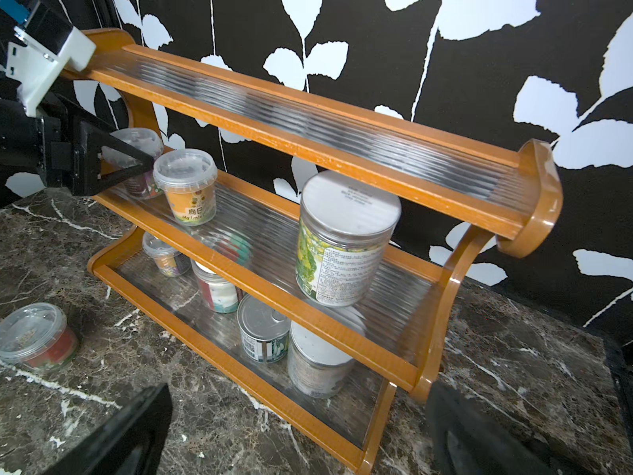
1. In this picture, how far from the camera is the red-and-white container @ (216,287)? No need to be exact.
about 14 in
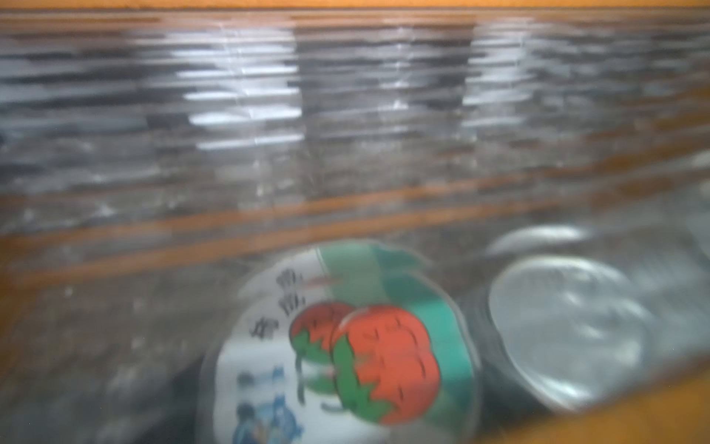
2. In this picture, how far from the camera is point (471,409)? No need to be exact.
about 5 in
